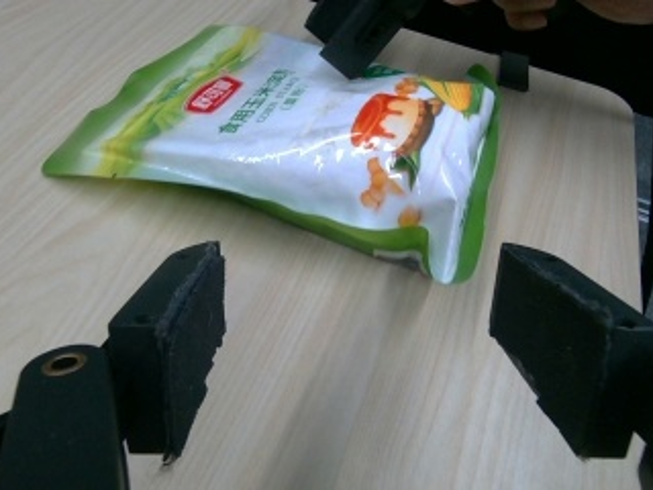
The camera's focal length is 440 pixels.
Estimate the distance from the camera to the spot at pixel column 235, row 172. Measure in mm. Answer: 193
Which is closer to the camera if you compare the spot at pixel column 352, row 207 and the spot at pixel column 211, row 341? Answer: spot at pixel column 211, row 341
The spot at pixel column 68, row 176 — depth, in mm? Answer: 218
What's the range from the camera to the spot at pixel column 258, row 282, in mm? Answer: 193
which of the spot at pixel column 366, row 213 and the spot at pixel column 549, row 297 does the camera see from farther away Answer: spot at pixel column 366, row 213
